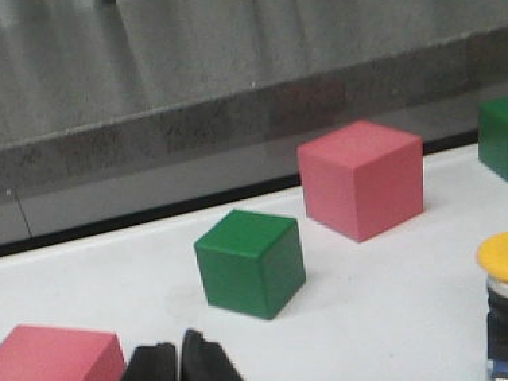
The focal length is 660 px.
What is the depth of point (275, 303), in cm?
39.9
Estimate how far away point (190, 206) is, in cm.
55.1
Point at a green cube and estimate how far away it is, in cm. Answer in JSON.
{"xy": [248, 256], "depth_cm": 38.0}
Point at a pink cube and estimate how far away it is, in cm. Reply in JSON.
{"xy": [361, 170], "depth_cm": 43.0}
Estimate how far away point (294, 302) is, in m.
0.41
